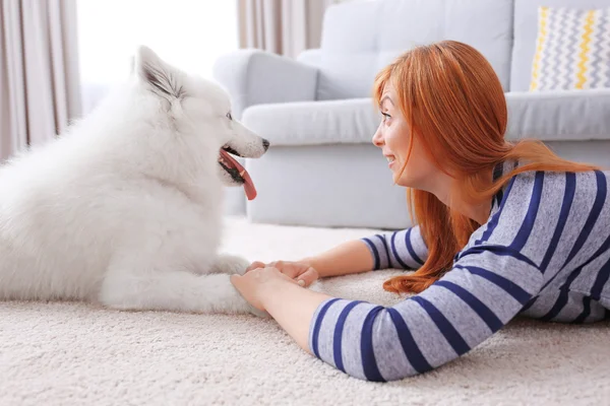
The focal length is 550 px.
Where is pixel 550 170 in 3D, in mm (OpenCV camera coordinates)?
(429, -58, 961)

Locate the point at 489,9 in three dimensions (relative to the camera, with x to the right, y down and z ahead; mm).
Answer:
(1067, -1119, 3178)

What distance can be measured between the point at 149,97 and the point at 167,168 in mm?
179

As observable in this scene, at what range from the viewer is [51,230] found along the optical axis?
1.28 metres

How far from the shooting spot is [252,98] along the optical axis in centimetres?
291

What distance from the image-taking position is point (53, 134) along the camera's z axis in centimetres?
404

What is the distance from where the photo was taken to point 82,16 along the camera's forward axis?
425cm

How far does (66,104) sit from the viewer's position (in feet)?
13.7

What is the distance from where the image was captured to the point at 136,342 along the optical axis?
105cm

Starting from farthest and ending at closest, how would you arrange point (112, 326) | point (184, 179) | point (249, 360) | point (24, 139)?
point (24, 139) → point (184, 179) → point (112, 326) → point (249, 360)

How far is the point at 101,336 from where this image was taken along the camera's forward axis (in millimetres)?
1083

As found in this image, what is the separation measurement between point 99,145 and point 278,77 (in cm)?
181

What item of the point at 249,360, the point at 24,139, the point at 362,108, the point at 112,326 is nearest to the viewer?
the point at 249,360

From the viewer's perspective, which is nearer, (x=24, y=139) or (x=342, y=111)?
(x=342, y=111)

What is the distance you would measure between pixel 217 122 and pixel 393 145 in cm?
58

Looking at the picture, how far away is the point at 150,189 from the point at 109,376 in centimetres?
55

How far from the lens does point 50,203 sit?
4.19 feet

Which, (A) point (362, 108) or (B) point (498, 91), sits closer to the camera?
(B) point (498, 91)

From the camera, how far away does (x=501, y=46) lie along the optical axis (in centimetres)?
315

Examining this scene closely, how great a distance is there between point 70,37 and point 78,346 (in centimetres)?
371

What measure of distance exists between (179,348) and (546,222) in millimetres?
680

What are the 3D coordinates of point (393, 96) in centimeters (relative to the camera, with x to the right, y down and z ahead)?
(17, -21, 106)

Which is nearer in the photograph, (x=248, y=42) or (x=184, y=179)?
(x=184, y=179)
